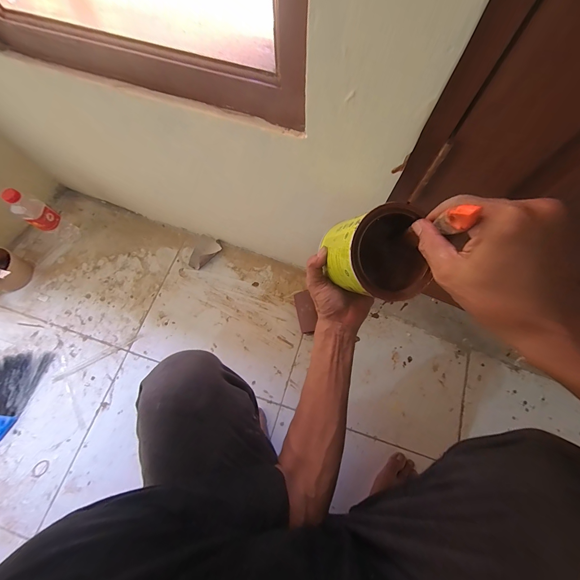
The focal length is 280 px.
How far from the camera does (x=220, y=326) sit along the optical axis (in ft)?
2.32

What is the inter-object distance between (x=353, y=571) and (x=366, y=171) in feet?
1.55

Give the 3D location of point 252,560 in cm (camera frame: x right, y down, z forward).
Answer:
(-3.3, 23.8, 24.4)

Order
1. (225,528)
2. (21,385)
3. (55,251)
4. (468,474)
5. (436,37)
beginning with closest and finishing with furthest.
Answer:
(436,37) < (225,528) < (468,474) < (21,385) < (55,251)

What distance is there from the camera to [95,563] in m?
0.19

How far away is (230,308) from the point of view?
2.376 feet

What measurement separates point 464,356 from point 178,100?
0.78 m

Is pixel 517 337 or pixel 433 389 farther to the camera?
pixel 433 389

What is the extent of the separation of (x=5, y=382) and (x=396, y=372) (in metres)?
0.91

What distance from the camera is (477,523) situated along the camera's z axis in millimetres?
318

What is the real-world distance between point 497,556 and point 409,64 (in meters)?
0.51

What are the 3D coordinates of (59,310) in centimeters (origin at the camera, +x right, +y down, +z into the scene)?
(-59.1, 5.4, 71.0)

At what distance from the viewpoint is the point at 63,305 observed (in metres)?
0.72

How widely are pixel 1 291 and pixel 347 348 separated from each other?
897 millimetres

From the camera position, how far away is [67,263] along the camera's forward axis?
0.76 metres

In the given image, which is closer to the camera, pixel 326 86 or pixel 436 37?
pixel 436 37

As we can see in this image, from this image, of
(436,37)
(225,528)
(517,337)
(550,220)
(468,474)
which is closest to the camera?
(550,220)

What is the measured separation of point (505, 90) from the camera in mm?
263

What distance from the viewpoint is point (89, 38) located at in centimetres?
36.5

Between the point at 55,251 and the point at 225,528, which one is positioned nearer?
the point at 225,528

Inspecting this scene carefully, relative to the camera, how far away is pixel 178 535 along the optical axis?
0.755ft

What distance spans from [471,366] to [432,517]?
1.423 ft

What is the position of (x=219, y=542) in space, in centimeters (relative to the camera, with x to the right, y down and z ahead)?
(-6.2, 22.2, 24.4)
